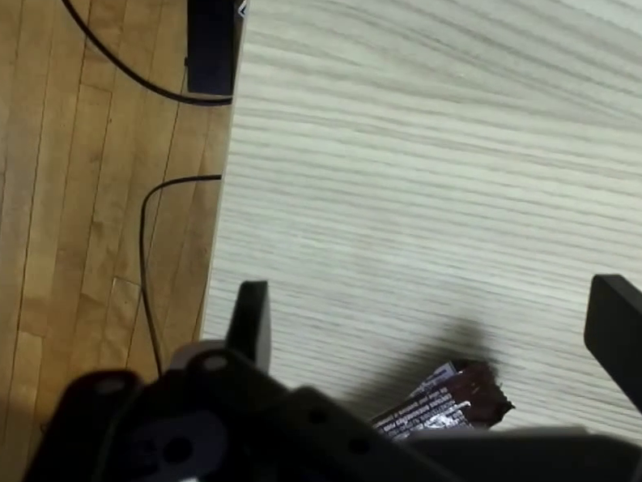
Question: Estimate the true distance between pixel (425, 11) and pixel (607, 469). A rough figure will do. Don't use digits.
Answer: One hundred seventy-seven millimetres

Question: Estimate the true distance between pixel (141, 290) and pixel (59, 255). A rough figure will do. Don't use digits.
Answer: One hundred seventy millimetres

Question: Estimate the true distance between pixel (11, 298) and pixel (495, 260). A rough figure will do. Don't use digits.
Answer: One thousand one hundred sixty-two millimetres

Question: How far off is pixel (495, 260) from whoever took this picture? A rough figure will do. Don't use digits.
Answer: Two hundred forty-six millimetres

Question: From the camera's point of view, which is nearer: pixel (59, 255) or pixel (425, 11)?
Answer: Pixel (425, 11)

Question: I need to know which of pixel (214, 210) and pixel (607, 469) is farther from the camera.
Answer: Pixel (214, 210)

